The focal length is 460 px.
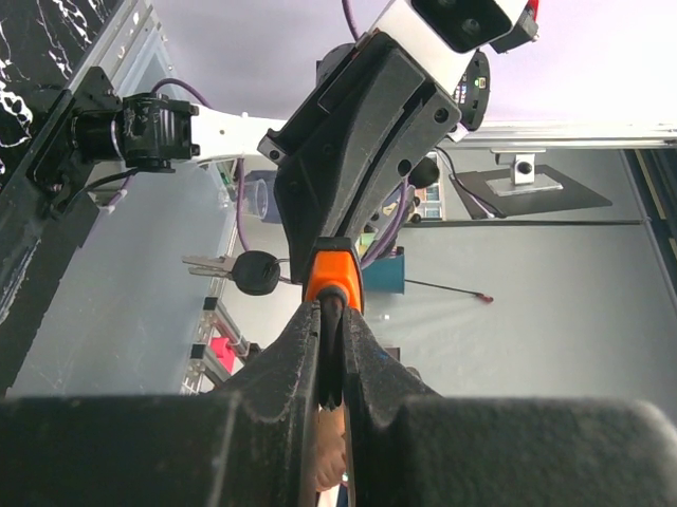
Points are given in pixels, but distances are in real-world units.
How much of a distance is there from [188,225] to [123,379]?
0.320m

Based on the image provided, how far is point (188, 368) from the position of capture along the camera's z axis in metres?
0.879

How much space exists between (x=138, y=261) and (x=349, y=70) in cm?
57.1

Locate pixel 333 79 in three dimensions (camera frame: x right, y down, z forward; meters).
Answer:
(-0.002, -0.093, 0.246)

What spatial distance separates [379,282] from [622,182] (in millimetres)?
2110

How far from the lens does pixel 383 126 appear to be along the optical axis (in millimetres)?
230

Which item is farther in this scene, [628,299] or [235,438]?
[628,299]

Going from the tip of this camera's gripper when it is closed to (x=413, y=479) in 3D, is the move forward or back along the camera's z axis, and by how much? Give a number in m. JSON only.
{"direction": "back", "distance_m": 0.116}

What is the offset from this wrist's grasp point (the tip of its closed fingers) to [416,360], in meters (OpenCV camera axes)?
(0.488, 0.651, 2.700)

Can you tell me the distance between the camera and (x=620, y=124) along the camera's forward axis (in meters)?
0.839

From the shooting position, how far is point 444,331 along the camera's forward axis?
2.943 meters

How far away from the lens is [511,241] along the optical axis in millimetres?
3257

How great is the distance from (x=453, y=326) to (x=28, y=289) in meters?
2.733

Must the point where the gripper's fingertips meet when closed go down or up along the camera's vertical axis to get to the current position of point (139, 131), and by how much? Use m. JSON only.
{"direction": "up", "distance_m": 0.155}

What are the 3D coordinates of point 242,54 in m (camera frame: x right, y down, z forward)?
(-0.162, -0.339, 0.777)

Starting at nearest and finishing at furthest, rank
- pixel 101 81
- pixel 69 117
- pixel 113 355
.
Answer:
1. pixel 69 117
2. pixel 101 81
3. pixel 113 355

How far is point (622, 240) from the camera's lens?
323.1cm

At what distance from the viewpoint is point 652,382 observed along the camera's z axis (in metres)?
2.757

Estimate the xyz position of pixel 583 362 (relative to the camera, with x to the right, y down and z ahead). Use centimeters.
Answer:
(152.9, 68.3, 283.0)

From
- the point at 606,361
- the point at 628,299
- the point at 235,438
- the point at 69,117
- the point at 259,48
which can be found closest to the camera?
the point at 235,438

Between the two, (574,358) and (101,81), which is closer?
(101,81)

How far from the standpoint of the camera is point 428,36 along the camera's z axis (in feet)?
0.778

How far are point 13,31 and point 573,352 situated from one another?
313.0cm

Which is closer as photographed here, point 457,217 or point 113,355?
point 113,355

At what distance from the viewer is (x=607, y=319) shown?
9.703 feet

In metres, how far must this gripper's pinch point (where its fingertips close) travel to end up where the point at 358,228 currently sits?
0.084

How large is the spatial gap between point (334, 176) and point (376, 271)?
106.14 inches
